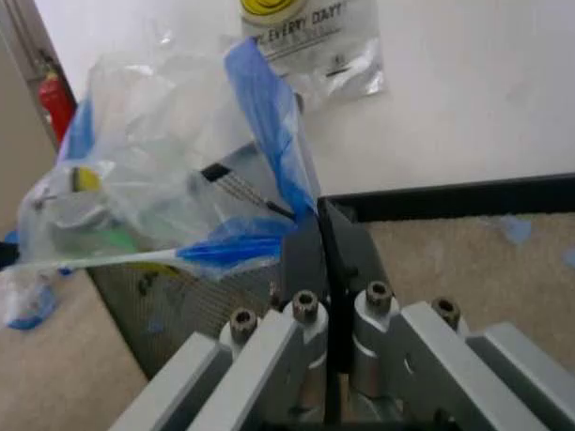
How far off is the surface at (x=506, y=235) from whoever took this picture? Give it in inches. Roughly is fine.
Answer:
19
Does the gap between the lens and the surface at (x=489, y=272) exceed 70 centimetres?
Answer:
no
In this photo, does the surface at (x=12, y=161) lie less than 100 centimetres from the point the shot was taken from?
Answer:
no
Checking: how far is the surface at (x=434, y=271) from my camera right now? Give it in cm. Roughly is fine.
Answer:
47
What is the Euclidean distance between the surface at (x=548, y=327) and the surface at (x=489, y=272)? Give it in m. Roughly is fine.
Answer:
0.09
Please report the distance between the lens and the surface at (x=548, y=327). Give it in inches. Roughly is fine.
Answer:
14
